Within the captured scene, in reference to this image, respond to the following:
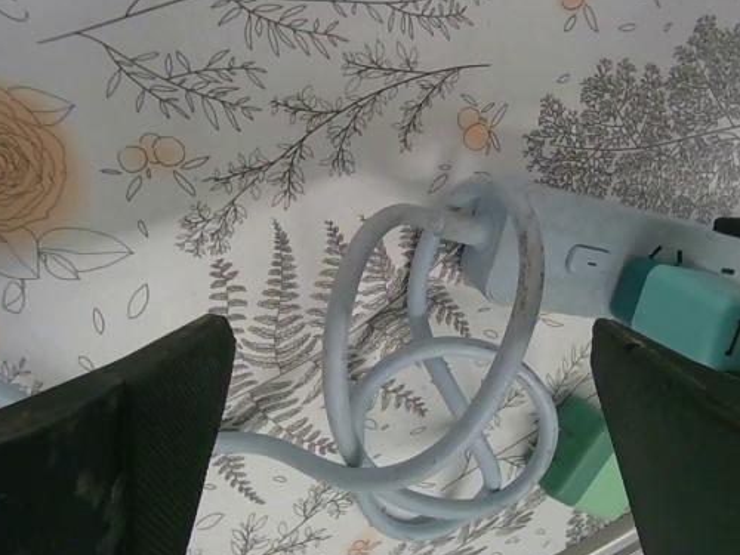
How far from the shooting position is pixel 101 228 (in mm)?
183

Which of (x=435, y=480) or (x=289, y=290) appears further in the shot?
(x=435, y=480)

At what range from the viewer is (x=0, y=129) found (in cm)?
16.8

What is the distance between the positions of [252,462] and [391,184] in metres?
0.117

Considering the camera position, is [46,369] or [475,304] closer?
[46,369]

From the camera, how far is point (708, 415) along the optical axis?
0.086 m

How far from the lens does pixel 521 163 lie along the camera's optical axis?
0.218 m

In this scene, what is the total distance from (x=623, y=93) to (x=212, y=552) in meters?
0.243

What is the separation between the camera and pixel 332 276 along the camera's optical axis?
0.690 ft

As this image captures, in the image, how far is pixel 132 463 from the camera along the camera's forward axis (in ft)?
0.333

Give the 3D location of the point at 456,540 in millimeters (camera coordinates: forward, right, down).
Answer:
(270, 40, 122)

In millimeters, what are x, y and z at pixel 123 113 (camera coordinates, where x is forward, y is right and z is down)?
(175, -73, -49)

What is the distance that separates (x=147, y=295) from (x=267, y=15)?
97mm

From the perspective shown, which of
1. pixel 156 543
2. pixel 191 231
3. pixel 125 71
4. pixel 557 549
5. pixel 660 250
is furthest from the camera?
pixel 557 549

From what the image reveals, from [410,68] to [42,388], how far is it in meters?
0.160

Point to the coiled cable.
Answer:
(432,389)

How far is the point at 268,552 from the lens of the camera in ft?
0.791

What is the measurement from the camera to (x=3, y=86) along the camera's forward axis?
0.164 meters
